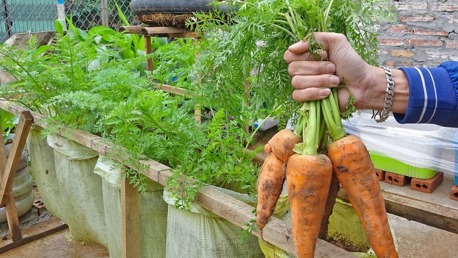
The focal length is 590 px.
measured depth of the carrot with soil seen at <308, 182> = 31 in
the spot at <250, 170> to the orange carrot seen at <273, 174> straight line = 5 in
the silver chain bracelet seen at <387, 97> → the spot at <247, 216> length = 10 in
foreground pick, the orange carrot seen at <273, 174> vs the spot at <250, 170> = the orange carrot seen at <273, 174>
the spot at <184, 181> ↔ the spot at <300, 201> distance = 9 in
